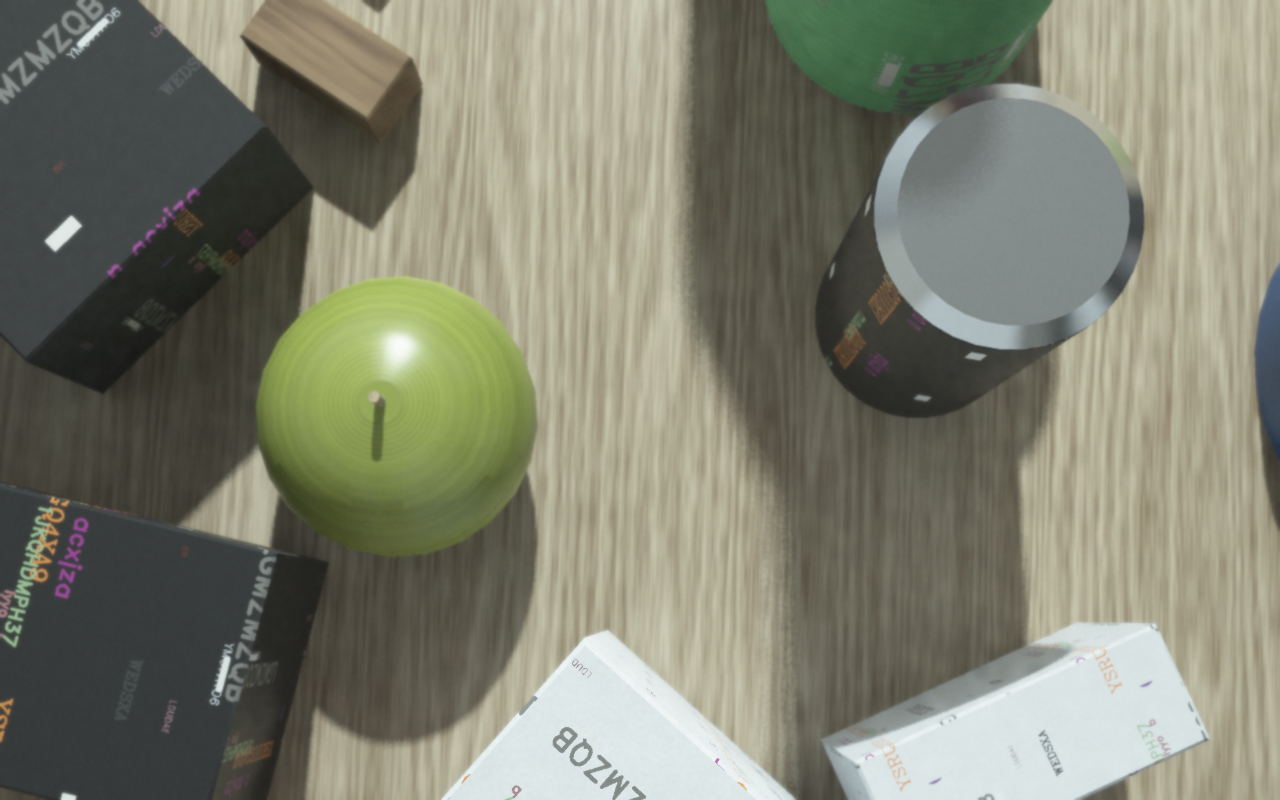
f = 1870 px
camera range to the block near 334,62 (cm) = 47.7
sensor-to-box near 1029,723 distance (cm) = 40.8
range to point 339,778 (cm) = 48.1
point 113,44 observed depth (cm) = 43.9
the can near 978,249 depth estimate (cm) = 36.1
